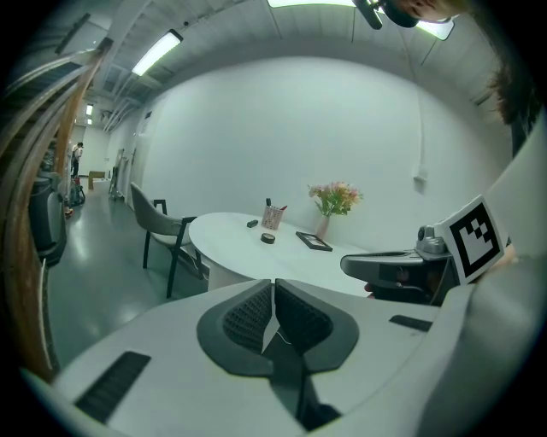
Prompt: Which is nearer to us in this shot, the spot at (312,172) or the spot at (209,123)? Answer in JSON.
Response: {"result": "spot at (312,172)"}

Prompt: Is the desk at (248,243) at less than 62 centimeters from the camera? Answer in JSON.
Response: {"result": true}

